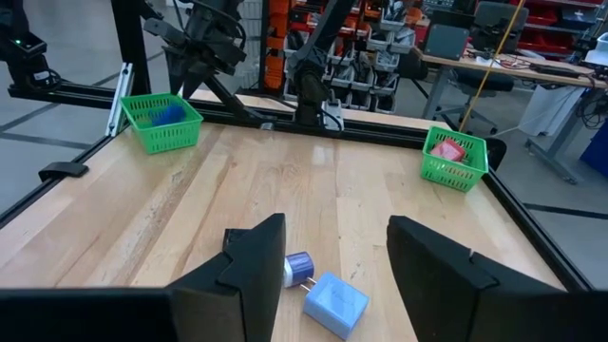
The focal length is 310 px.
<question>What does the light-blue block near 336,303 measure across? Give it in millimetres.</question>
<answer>55 mm</answer>
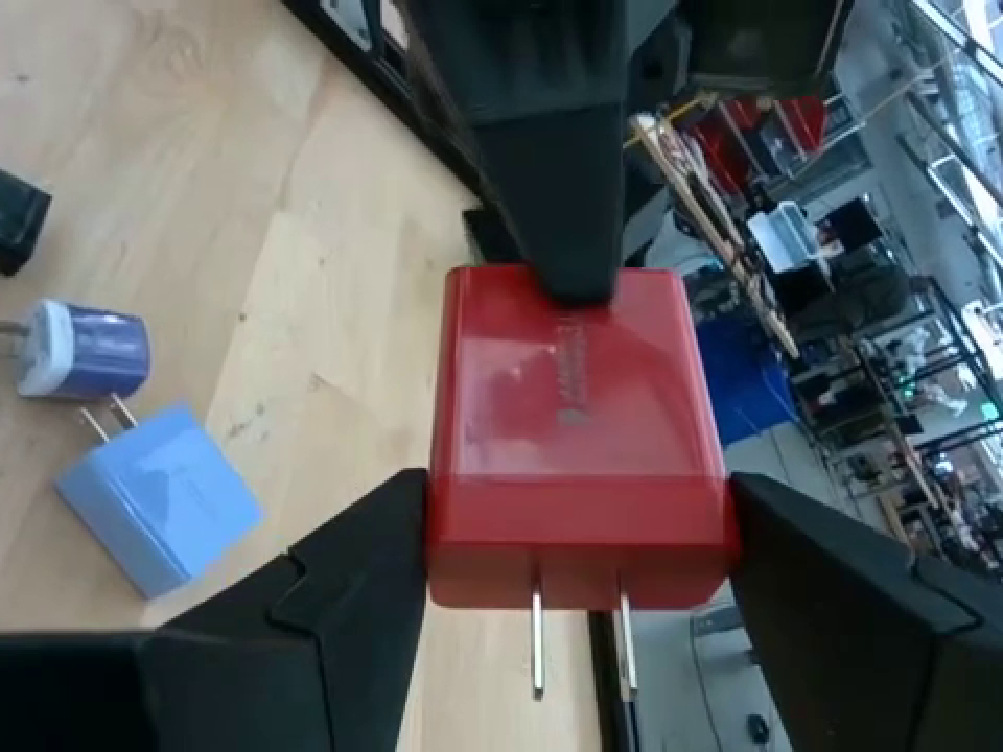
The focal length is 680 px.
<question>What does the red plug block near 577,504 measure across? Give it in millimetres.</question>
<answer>42 mm</answer>
